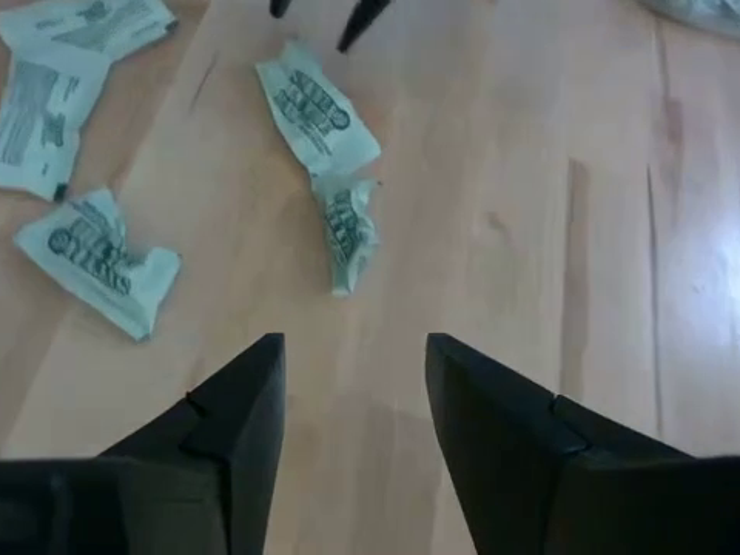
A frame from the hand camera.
Operator: I'd like the distance from the camera to the surface at [543, 420].
Robot: Roughly 2.8 inches.
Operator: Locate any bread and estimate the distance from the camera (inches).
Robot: I don't see the bread anywhere in the frame.
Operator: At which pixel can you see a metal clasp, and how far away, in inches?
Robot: I can't answer that: there isn't a metal clasp in the photo.
Operator: is there a crumpled wrapper here
Write 1 for yes and 0 for no.
Robot: 1
